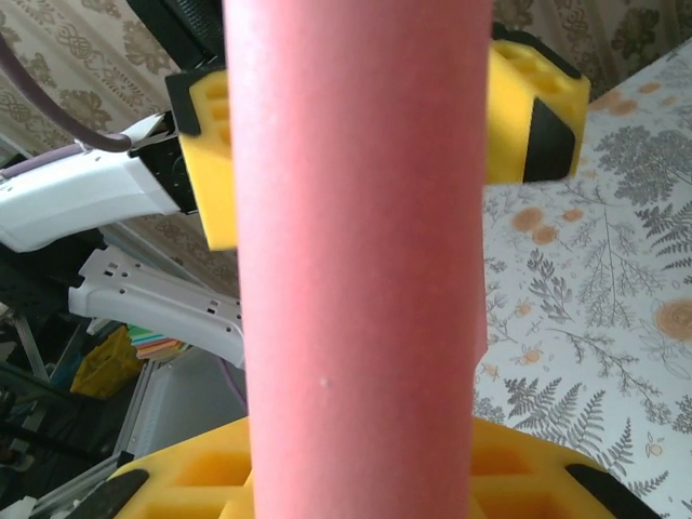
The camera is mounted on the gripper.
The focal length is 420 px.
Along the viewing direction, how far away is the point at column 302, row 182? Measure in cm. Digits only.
4.5
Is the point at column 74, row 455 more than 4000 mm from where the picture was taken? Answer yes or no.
no
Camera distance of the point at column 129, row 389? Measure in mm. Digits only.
2524
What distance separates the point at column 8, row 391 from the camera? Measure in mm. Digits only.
2497
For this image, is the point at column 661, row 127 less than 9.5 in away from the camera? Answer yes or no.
no
